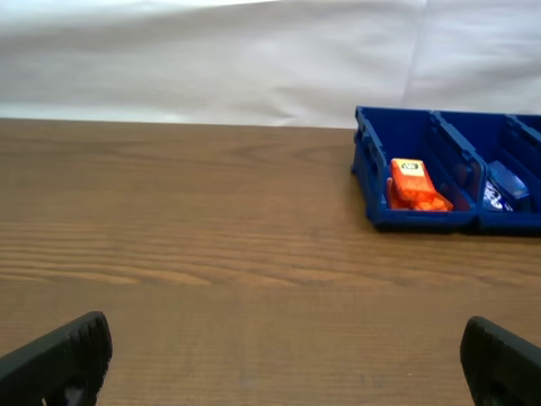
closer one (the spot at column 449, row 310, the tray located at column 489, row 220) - The spot at column 449, row 310.
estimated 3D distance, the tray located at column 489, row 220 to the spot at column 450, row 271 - 0.07 m.
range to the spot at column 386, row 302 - 0.30 m.
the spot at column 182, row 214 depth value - 0.39 m.
